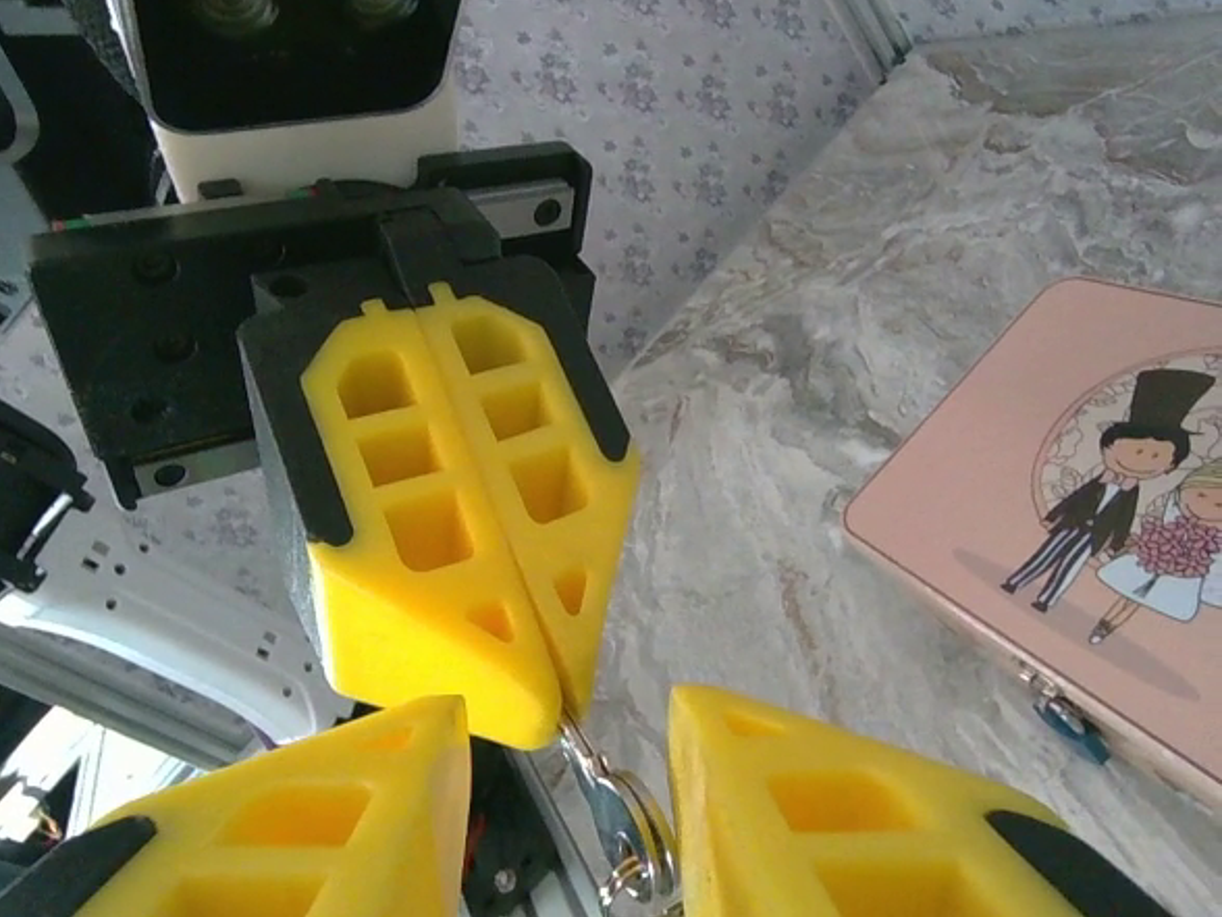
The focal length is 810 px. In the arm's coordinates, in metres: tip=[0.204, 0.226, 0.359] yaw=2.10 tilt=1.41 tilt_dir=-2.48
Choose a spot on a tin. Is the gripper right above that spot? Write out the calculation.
Tin: pixel (1015, 483)
Where the gripper would land: below the image
Gap right in the image ≈ 0.060 m
Gap up in the image ≈ 0.218 m
Image right, in the arm's axes = (cos(yaw), sin(yaw)) = (cos(2.10), sin(2.10)) = (-0.505, 0.863)
Image up, in the arm's axes = (-sin(yaw), cos(yaw)) = (-0.863, -0.505)
Move = gap right × image right + gap up × image up = 0.060 × (-0.505, 0.863) + 0.218 × (-0.863, -0.505) = (-0.218, -0.058) m
Target = tip + move = (0.204, 0.226) + (-0.218, -0.058) = (-0.014, 0.168) m
Length of the move = √((-0.218)² + (-0.058)²) = 0.226 m
Lined up (within 0.02 m)? 0.226 ≥ 0.02, so no
